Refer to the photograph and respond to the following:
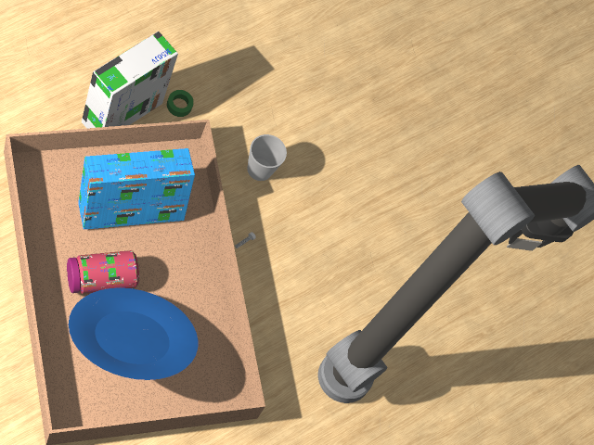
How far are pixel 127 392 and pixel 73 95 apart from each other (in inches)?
24.87

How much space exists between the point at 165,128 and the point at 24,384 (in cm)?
58.4

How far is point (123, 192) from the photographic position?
3115 millimetres

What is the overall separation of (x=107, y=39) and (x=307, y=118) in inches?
17.40

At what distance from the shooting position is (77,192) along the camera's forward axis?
323.2cm

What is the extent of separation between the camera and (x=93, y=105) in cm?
320.6

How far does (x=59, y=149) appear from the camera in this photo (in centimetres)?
326.1

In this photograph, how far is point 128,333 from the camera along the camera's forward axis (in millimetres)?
3053

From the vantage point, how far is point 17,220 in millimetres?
3125

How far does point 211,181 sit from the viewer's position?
3287 mm

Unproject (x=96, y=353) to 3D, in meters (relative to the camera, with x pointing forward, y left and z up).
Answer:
(2.979, 0.360, -0.236)

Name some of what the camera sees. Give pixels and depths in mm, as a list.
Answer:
- tile (524, 244): 3149 mm

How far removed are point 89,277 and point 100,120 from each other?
1.076ft

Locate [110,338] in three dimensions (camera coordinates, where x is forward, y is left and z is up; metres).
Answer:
(3.029, 0.341, -0.213)

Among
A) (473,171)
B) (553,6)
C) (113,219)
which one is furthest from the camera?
(553,6)

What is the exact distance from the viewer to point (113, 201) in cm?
313.3

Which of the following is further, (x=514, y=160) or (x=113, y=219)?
(x=514, y=160)

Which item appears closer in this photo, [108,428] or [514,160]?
[108,428]
